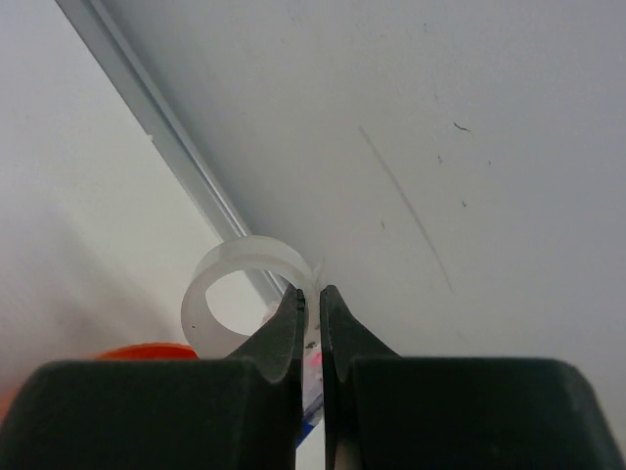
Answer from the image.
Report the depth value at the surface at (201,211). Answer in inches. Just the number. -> 14
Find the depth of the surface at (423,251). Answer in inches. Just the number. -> 14
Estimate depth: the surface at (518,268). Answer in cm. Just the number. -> 32
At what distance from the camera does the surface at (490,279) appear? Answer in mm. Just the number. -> 339
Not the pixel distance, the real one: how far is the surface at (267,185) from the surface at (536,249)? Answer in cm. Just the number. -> 24
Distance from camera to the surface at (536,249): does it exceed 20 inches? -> no
